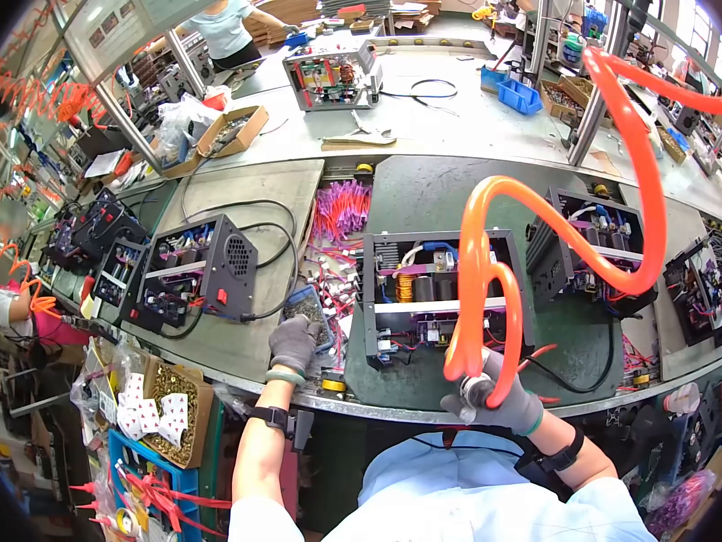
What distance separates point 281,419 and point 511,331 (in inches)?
14.93

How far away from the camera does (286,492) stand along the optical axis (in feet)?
2.35

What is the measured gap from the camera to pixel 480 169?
624 millimetres

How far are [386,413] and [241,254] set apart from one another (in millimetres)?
426

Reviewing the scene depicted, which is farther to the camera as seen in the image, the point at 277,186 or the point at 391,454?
the point at 277,186

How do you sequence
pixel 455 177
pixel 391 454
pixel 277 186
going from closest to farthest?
pixel 391 454, pixel 455 177, pixel 277 186

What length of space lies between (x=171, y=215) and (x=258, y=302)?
1.788 ft

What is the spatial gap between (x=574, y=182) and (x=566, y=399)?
0.56 m

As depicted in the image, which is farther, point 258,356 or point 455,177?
point 455,177

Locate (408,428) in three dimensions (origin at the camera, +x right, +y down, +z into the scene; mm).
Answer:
(107, 362, 553)

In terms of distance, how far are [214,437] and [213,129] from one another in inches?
42.98

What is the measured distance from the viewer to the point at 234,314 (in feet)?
1.63

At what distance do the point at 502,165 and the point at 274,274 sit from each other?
629mm

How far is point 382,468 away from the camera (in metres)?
0.46

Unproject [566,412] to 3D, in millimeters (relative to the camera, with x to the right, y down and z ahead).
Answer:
(381, 268, 358)

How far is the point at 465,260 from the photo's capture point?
0.09 meters

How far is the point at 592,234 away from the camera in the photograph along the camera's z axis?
13.87 inches

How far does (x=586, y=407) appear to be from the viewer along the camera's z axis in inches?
13.54

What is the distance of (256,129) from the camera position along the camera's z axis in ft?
2.79

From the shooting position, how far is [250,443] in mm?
320

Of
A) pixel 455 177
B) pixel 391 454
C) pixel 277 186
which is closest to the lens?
pixel 391 454

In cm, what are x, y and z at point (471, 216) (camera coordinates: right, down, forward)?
(4.1, -2.0, 9.5)
